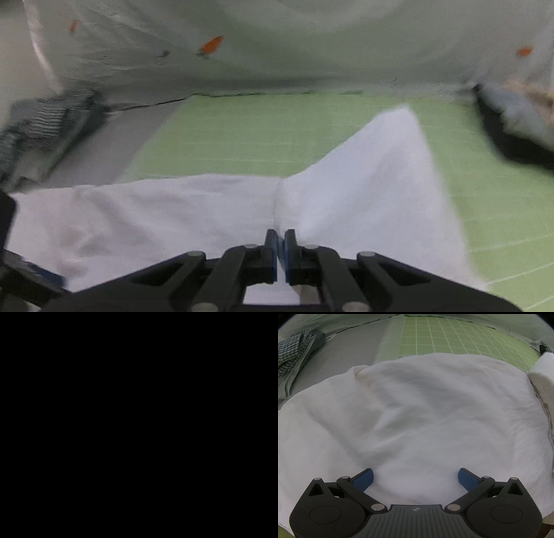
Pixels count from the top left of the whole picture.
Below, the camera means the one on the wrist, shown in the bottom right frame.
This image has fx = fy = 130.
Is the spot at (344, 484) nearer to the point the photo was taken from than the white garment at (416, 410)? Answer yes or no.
yes
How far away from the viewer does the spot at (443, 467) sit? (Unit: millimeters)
145 millimeters
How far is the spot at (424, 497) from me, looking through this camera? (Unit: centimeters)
13.2 centimeters
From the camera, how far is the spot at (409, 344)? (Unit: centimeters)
26.3 centimeters
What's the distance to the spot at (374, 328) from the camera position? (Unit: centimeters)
30.5 centimeters
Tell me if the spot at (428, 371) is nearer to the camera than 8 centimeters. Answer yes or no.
no
